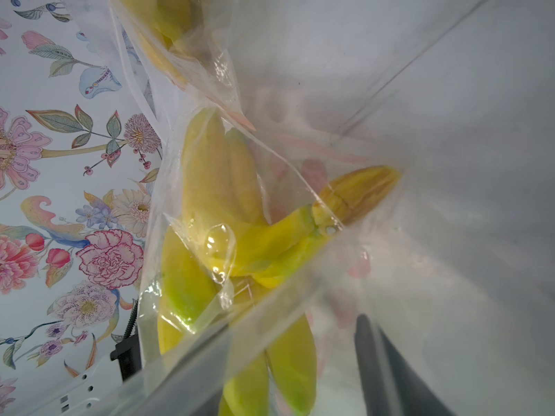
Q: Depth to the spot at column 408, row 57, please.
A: 8.8 cm
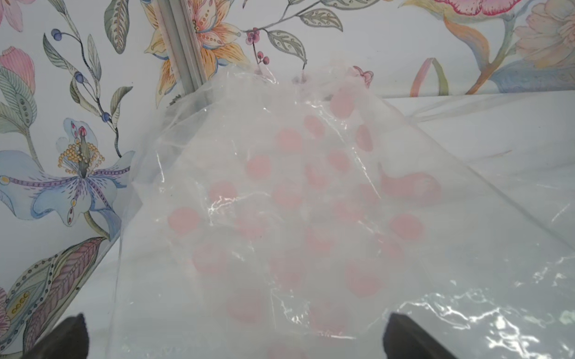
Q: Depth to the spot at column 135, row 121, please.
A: 43.0 cm
